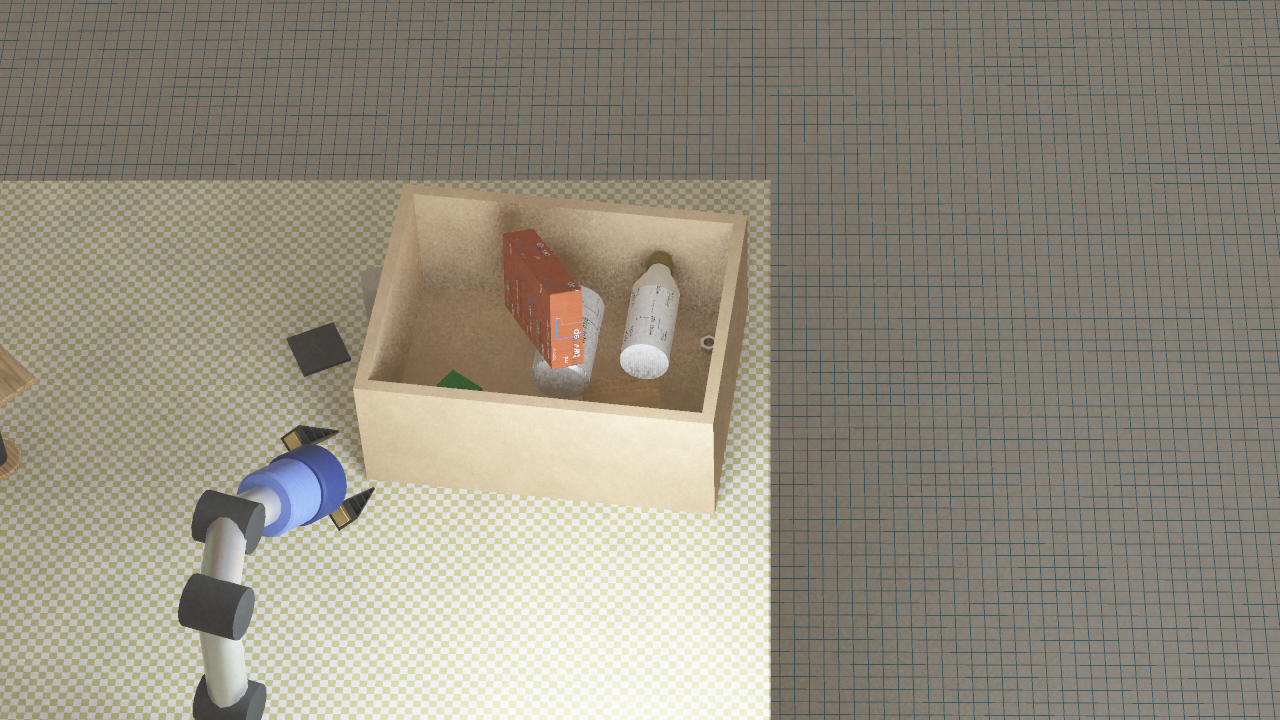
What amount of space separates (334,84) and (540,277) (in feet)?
4.63

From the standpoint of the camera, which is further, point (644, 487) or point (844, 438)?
point (844, 438)

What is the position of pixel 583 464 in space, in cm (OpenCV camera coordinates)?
(-6.3, 11.7, 380.5)

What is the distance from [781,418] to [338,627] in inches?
42.76

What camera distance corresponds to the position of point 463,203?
3.93 metres

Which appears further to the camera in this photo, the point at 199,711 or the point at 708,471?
the point at 708,471

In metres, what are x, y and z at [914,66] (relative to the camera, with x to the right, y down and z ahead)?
(0.410, -0.438, 5.087)

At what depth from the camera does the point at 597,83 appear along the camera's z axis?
5.08m

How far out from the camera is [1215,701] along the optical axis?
4.39m

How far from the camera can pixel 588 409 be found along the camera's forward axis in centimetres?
372.8

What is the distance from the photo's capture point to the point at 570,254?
3972 mm

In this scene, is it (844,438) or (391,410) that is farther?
(844,438)

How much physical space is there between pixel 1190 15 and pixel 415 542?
184.1 centimetres

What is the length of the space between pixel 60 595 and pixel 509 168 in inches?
54.28

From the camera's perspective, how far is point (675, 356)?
156.77 inches

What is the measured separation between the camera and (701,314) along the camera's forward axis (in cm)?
402.0

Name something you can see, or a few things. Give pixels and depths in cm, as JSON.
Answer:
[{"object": "box", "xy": [543, 298], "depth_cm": 375.4}]

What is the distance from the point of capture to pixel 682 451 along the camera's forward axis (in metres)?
3.76
